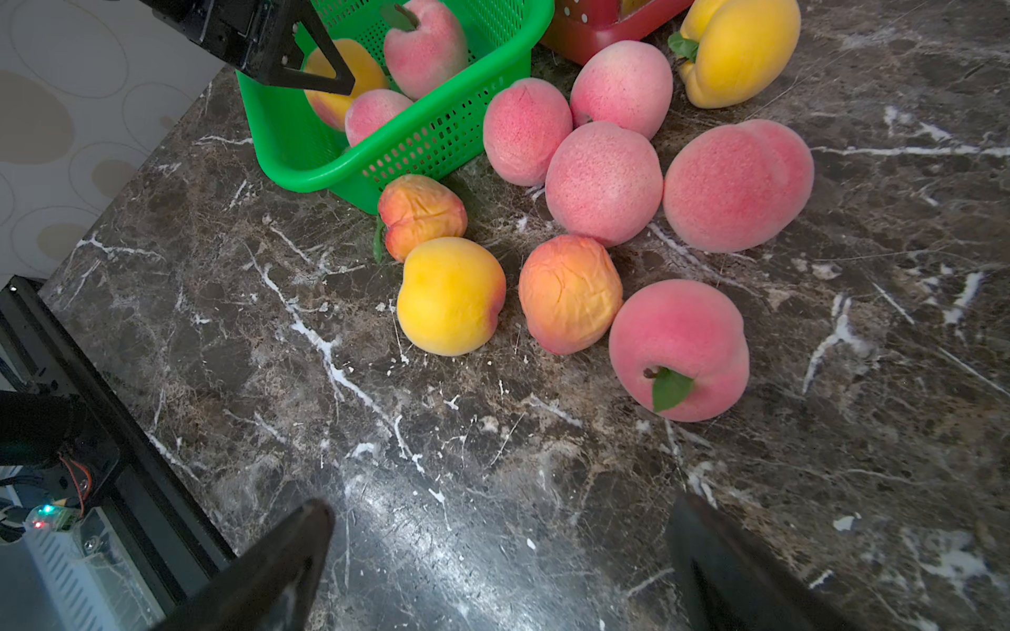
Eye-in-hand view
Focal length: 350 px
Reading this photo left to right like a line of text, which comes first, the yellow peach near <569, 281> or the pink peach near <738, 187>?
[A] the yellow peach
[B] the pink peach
[A] the yellow peach
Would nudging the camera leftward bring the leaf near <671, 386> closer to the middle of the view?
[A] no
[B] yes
[A] no
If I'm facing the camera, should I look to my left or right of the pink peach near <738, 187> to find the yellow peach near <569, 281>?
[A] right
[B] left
[A] right
